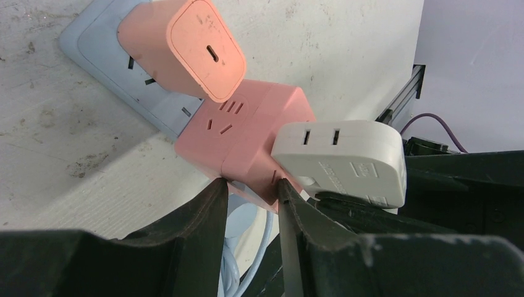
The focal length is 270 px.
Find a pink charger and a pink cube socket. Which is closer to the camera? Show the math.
Pink charger: pixel (186, 46), depth: about 10.2 cm
Pink cube socket: pixel (253, 142), depth: about 13.3 cm
Comparison: 10.2 < 13.3
Answer: pink charger
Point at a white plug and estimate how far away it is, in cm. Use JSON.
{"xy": [340, 162], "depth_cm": 11.8}
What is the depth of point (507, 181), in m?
0.13
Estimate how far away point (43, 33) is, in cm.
12.2
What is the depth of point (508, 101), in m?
0.59
